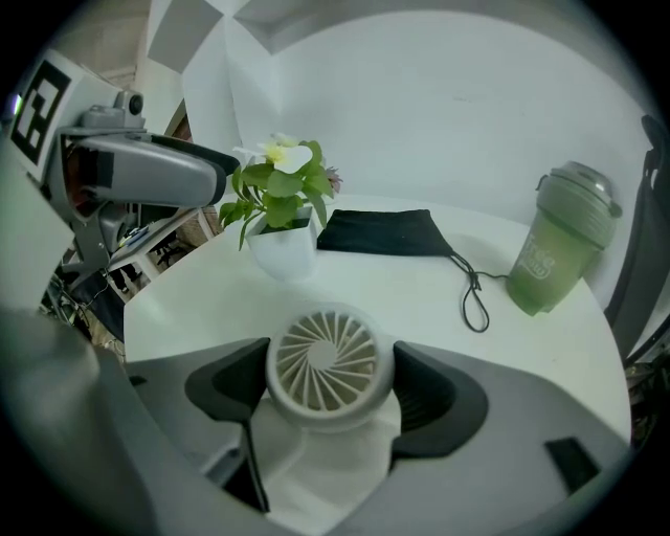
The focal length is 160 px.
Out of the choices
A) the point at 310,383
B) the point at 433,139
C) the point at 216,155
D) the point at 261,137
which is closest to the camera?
the point at 310,383

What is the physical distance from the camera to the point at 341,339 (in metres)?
0.09

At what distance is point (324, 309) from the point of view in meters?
0.10

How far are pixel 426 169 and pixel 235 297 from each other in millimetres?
536

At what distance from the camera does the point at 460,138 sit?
11.02 inches

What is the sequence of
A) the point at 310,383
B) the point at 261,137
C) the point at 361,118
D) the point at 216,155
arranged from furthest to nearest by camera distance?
1. the point at 261,137
2. the point at 361,118
3. the point at 216,155
4. the point at 310,383

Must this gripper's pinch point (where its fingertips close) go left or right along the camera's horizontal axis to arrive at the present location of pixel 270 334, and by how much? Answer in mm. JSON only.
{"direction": "left", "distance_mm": 53}

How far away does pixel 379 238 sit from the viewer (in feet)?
0.76

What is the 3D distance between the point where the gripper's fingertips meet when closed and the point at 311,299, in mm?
61

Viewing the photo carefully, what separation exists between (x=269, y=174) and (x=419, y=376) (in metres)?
0.16

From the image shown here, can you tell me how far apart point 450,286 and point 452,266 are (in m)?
0.04

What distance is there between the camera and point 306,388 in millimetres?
71

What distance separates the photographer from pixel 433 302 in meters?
0.14

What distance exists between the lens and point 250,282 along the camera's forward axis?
0.633 feet

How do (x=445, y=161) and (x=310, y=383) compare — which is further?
(x=445, y=161)

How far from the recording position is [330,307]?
0.10 metres

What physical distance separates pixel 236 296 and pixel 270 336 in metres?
0.08

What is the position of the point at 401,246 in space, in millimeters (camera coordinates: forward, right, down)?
(211, 93, -26)

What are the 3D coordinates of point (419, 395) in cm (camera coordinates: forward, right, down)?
(6.5, 4.5, 7.0)

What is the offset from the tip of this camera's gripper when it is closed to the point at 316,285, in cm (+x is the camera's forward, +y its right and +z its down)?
(7.2, -1.4, -3.0)

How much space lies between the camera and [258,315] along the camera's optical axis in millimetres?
152

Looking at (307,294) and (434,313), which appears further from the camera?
(307,294)

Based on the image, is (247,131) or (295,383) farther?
(247,131)

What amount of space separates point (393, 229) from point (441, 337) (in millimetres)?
178

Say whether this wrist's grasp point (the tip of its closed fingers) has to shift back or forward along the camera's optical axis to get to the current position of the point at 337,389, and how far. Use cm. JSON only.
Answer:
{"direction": "back", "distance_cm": 3.6}

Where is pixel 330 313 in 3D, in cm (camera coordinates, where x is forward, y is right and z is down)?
(9.8, -0.3, 3.1)

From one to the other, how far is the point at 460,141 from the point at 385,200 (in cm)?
26.8
